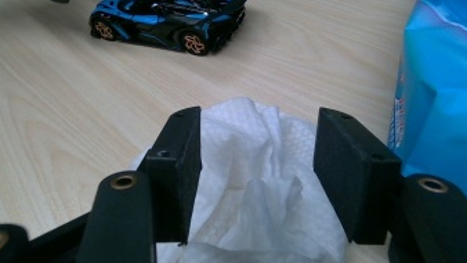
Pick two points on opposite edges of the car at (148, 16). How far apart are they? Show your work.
Physical span ≈ 13.4 cm
Endpoints: (88, 19), (244, 13)
Span in pixels = √((244 − 88)² + (19 − 13)²) = 156 px
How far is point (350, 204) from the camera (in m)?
0.076
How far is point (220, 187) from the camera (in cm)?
14.3
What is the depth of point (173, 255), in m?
0.133
